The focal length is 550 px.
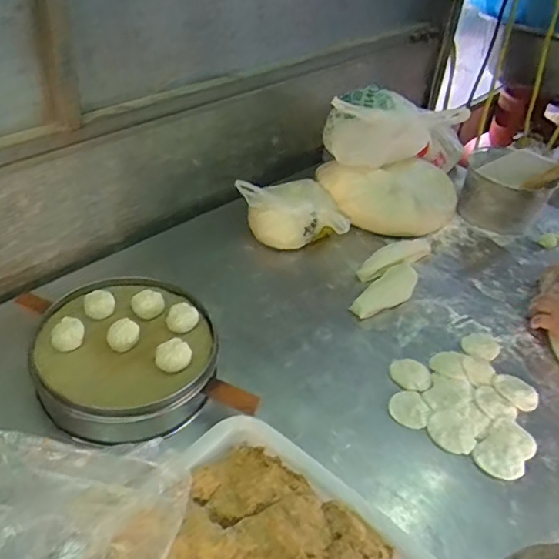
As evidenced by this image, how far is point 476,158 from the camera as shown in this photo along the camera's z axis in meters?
1.210

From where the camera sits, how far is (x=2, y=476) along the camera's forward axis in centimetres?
47.0

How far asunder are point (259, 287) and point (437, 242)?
0.377m

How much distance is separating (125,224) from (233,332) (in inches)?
12.66

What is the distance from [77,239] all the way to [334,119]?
551mm

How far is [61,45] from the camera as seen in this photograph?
0.767m

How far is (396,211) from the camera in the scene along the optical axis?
42.68 inches

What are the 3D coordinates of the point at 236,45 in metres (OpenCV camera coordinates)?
(-0.080, -0.437, 1.015)

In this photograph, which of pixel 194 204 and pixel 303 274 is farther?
pixel 194 204

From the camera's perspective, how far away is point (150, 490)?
1.690 feet

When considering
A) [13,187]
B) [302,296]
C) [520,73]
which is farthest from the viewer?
[520,73]

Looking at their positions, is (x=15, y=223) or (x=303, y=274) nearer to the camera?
(x=15, y=223)

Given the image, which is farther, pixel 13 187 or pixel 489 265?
pixel 489 265

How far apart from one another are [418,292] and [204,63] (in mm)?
557

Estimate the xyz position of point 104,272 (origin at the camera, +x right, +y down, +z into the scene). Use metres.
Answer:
(-0.314, -0.012, 0.979)

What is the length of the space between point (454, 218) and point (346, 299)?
35.7cm

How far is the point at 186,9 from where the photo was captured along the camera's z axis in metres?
0.901

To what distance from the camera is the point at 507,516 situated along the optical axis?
0.685m

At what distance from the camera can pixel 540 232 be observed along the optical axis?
1.207m

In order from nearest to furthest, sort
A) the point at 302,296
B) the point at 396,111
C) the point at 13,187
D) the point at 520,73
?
the point at 13,187, the point at 302,296, the point at 396,111, the point at 520,73

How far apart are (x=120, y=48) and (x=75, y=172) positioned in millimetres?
206

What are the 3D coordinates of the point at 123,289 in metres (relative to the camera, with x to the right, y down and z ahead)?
(-0.222, 0.014, 0.778)

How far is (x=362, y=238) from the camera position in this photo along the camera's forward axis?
106.7 centimetres
